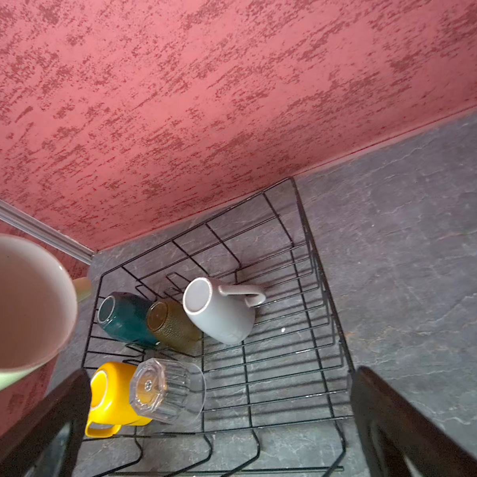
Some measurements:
[request] Could the fingertips reach the dark teal cup by traveling at most 20 cm in a straight line?
[reply] No.
[request] Suppose the yellow mug doesn't move. Would the gripper need to move left to come in line with it?
[reply] Yes.
[request] Image question: is the yellow mug up or down from the dark teal cup?
[reply] Down.
